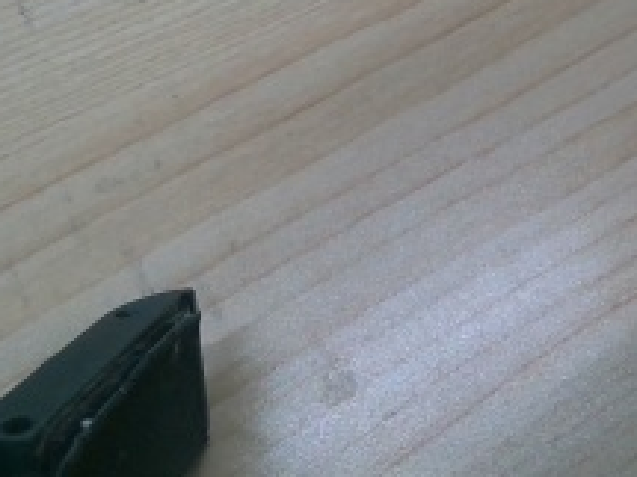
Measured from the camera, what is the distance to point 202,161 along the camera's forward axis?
12.8cm

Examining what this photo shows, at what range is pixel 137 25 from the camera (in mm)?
144

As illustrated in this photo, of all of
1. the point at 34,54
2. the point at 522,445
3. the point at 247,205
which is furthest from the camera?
the point at 34,54

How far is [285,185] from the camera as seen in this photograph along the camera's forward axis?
0.405ft

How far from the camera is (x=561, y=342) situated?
0.342 ft

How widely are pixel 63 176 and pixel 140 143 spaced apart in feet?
0.05

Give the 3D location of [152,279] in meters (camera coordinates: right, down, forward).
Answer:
(-0.029, 0.008, 0.119)

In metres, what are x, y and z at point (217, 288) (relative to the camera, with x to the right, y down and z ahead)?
(-0.017, 0.009, 0.117)

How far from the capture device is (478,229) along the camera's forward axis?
11.5cm

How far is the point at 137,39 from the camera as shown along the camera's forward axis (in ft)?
0.47

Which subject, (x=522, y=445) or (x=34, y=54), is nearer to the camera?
(x=522, y=445)

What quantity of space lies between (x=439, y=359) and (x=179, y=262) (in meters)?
0.05

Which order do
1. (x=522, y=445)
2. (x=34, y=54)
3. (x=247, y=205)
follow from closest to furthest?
(x=522, y=445) → (x=247, y=205) → (x=34, y=54)

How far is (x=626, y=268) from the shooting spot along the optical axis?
10.8 cm

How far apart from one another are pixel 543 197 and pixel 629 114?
0.03 metres

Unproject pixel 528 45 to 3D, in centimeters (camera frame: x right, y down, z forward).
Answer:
(4.3, -4.0, 13.0)

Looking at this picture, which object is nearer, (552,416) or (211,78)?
(552,416)

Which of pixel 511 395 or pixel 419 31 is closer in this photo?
pixel 511 395

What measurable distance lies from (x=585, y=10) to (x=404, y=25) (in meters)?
0.04

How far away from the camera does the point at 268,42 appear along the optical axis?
0.14m

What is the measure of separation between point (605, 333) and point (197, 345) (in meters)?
0.07

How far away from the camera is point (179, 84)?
136 mm
